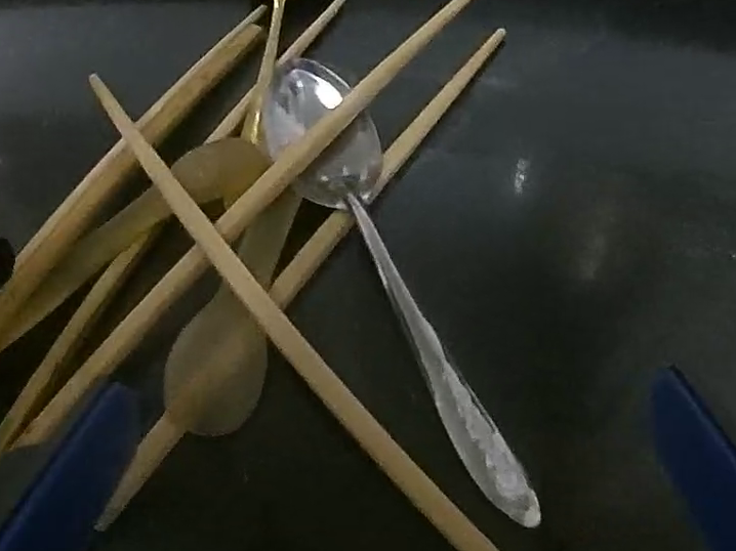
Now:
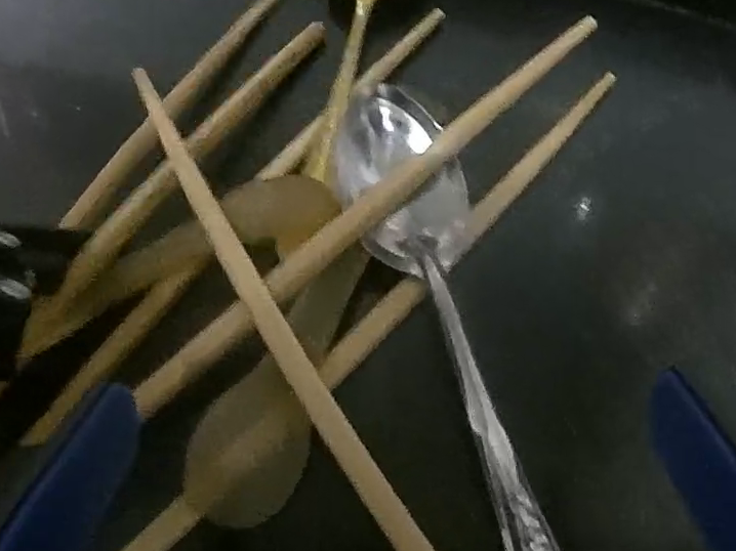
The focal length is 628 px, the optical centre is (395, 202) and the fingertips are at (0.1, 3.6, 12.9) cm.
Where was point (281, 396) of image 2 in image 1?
[238, 317]
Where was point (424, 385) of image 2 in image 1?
[360, 301]
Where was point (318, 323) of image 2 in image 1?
[262, 258]
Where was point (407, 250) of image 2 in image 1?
[332, 189]
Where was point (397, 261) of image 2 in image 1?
[324, 199]
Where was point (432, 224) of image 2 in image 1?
[351, 166]
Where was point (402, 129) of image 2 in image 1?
[313, 86]
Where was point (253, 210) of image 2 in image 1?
[201, 173]
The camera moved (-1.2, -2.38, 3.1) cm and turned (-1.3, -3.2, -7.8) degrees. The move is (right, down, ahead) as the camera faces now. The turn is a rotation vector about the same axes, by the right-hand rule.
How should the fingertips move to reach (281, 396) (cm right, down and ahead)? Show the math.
Same point in image 1: (238, 317)
Lens distortion: small
With the camera's turn undone = (238, 317) rotated by (1.3, 3.2, 7.8) degrees = (262, 281)
Parallax in y = 281 − 396 = -115 px
Pixels from centre = 281 − 202 = 79 px
Depth = (focal length × move down − pixels from centre × move ahead) ÷ parallax = (628 × (-2.38) − 79 × 3.1) ÷ (-115) = (-1494.64 − 244.9) ÷ (-115) = -1739.54 ÷ (-115) = 15.1 cm
Right of the camera ≈ -2.9 cm
Down from the camera ≈ 4.9 cm
From the fingertips = (right, down, depth) − fingertips = (-2.9, 4.9, 15.1) − (0.1, 3.6, 12.9) = (-3.0, 1.3, 2.2) cm
Between the fingers? no
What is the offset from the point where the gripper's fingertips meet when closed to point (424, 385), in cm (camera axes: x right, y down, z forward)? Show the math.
Same point in image 1: (360, 301)
Lens distortion: small
With the camera's turn undone = (360, 301) rotated by (1.3, 3.2, 7.8) degrees = (383, 283)
Parallax in y = 283 − 385 = -102 px
Pixels from centre = 283 − 202 = 81 px
Depth = (focal length × move down − pixels from centre × move ahead) ÷ parallax = (628 × (-2.38) − 81 × 3.1) ÷ (-102) = (-1494.64 − 251.1) ÷ (-102) = -1745.74 ÷ (-102) = 17.1 cm
Right of the camera = (x − centre x) × depth ÷ focal length = (424 − 395) × 17.1 ÷ 628 = 0.8 cm
Down from the camera = (y − centre y) × depth ÷ focal length = (385 − 202) × 17.1 ÷ 628 = 5.0 cm
From the fingertips = (right, down, depth) − fingertips = (0.8, 5.0, 17.1) − (0.1, 3.6, 12.9) = (0.7, 1.4, 4.2) cm
Between the fingers? no
